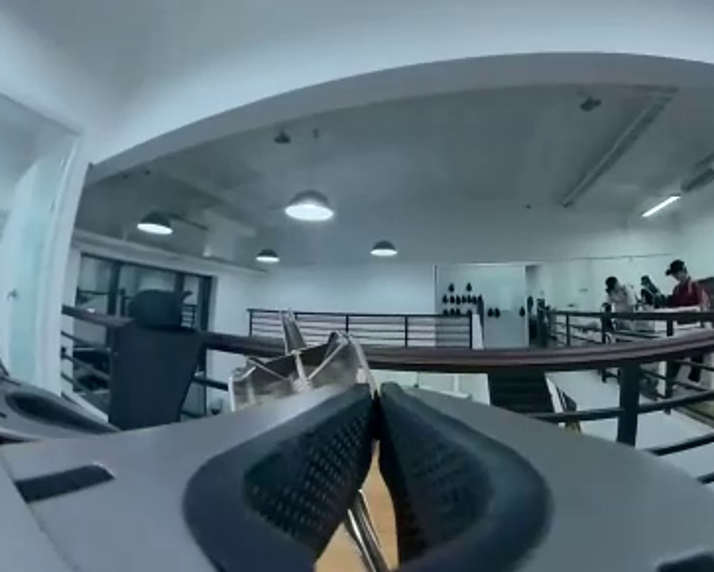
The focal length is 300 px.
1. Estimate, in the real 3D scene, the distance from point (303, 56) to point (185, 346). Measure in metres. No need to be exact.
They're about 1.69 metres apart.
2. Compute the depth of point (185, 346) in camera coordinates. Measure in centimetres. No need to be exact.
About 120 centimetres from the camera.
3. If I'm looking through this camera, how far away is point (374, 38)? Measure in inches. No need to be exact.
It's about 52 inches away.
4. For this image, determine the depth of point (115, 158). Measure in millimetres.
It's about 2090 millimetres away.
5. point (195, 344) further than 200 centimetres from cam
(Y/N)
N.
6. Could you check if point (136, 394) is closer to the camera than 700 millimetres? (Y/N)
N.
